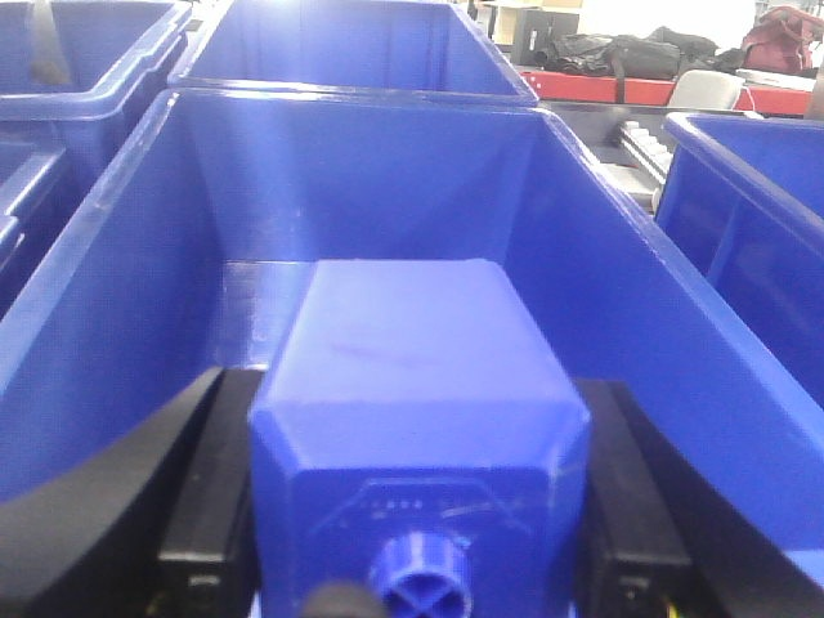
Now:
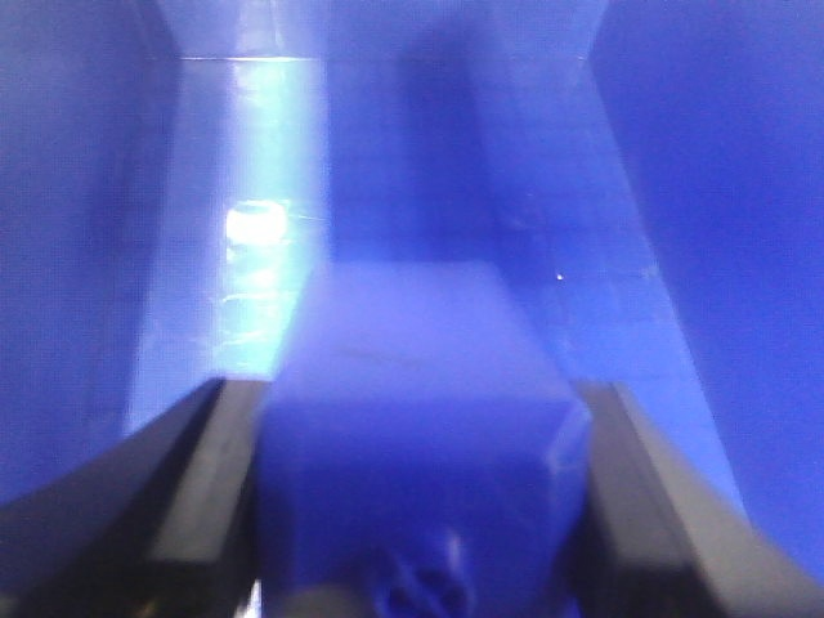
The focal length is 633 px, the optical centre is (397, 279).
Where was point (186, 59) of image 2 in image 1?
[229, 261]
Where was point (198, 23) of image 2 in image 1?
[241, 238]
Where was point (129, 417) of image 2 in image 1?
hidden
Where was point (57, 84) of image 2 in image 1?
[162, 253]
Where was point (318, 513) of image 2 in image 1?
moved
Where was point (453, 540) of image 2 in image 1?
moved
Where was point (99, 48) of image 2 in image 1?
[182, 243]
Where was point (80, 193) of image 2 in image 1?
[161, 319]
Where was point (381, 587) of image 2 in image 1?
moved
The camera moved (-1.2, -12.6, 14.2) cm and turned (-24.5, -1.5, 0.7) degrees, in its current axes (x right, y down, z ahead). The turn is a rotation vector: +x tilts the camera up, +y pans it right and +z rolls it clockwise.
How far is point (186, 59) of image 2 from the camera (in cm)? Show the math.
Same point in image 1: (229, 261)
Lens distortion: small
With the camera's turn undone = (229, 261) rotated by (24.5, 1.5, -0.7) degrees = (227, -28)
Shift in y = -28 - 59 = -87 px
Pixels from centre = -28 - 279 = -307 px
Depth = (focal length * move down - pixels from centre * move ahead) / shift = (633 * (-12.6) - (-307) * 14.2) / (-87) = (-7975.8 - (-4359.4)) / (-87) = -3616.4 / (-87) = 41.6 cm
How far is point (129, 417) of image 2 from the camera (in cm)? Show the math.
Same point in image 1: hidden, so can't triangulate
Estimated depth ~ 29.1 cm
